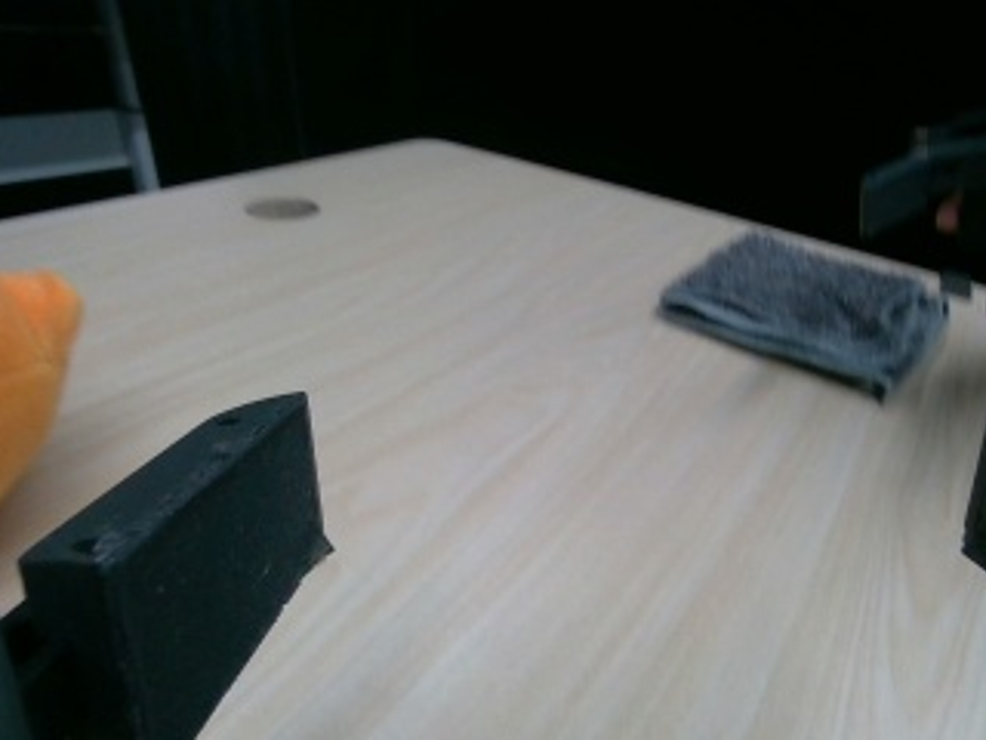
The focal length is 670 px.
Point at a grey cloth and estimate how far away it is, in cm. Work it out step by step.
Position in the image: (842, 316)
Endpoints: (698, 265), (930, 351)
Span in the image = √((930 − 698)² + (351 − 265)²) = 247 px
Real span ≈ 14.2 cm
Depth = focal length × real span ÷ span in the image = 670 × 14.2 ÷ 247 = 38.5 cm
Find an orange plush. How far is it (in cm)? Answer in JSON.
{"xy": [4, 316], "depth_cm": 18.3}
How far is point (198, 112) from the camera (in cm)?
195.7
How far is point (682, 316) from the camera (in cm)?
38.7
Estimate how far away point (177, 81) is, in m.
1.832
